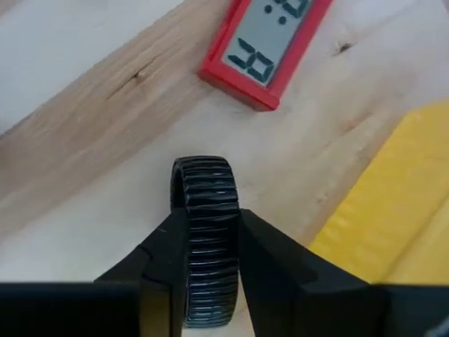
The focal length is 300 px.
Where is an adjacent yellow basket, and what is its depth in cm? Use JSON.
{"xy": [417, 187], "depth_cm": 10.1}
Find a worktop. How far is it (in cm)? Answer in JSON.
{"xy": [71, 122], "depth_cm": 12.4}
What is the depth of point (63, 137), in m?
0.125
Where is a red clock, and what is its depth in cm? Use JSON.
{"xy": [267, 49], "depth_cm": 11.8}
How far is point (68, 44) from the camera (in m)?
0.120
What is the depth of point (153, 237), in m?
0.082
